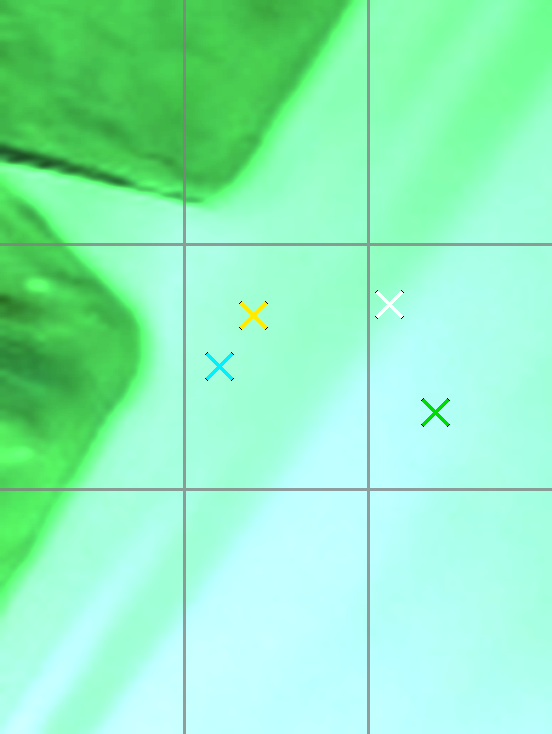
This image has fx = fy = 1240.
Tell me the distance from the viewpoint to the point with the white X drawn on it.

about 172 millimeters

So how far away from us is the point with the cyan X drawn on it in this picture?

about 189 millimeters

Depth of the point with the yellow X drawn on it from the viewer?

about 185 millimeters

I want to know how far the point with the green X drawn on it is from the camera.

about 168 millimeters

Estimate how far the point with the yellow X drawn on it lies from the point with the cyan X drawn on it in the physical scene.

about 10 millimeters

